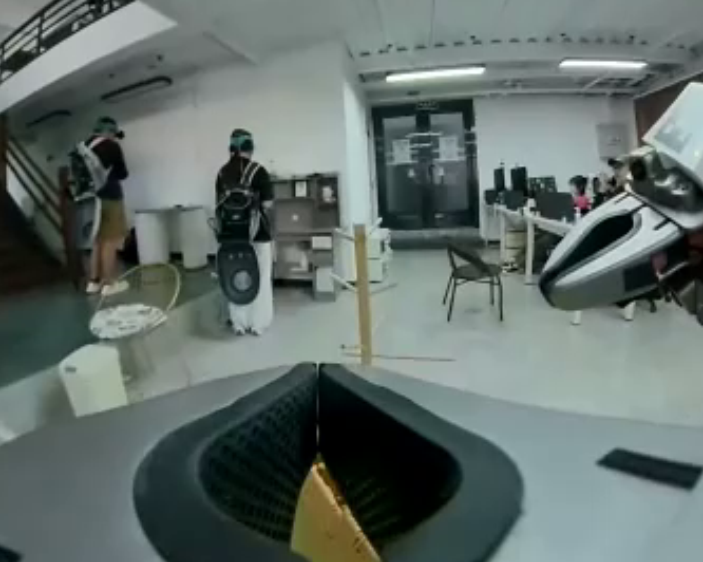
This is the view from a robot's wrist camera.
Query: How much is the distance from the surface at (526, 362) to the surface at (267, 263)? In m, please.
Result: 1.961 m
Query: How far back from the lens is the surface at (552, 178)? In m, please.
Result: 3.143 m
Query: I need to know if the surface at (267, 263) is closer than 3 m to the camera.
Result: yes
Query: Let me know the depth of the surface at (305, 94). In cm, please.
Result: 301.7 cm
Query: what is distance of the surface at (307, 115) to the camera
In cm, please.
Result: 309.0 cm
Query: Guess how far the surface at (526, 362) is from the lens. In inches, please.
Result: 78.4 in
